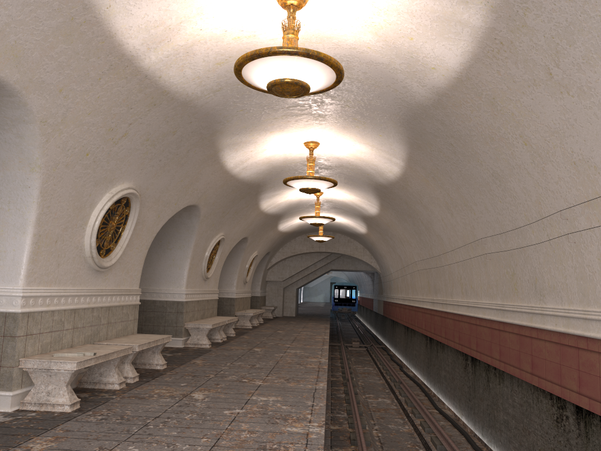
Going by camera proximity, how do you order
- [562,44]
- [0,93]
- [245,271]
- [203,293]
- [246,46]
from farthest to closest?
[245,271]
[203,293]
[246,46]
[0,93]
[562,44]

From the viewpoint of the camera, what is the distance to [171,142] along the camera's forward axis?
7189mm

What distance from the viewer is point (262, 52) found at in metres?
4.32

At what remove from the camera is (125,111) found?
19.0 feet

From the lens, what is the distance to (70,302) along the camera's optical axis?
6.30 m

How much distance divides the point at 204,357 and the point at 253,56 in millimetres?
6639

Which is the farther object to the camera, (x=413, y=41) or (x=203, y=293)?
(x=203, y=293)

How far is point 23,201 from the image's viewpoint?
17.4ft

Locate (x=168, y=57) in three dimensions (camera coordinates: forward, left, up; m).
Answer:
(5.40, 1.37, 1.74)

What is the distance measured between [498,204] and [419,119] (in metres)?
1.49

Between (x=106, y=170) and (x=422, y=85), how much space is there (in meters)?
3.87

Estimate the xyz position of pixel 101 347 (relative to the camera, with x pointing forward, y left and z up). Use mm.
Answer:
(6441, 2459, -1514)

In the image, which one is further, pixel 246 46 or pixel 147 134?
pixel 147 134

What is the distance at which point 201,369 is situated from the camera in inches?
324

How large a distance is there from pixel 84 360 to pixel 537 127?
5.06m

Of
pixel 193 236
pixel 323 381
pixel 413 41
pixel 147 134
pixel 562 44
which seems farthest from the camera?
pixel 193 236

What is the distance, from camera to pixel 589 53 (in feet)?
11.9

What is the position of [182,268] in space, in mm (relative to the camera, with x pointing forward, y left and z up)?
(11317, 2559, -938)

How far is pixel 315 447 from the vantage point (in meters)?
4.36

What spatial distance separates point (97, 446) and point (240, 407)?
1.86 meters

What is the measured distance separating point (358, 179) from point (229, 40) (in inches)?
267

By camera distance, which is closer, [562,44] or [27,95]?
[562,44]

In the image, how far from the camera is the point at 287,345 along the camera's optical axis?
12.3m
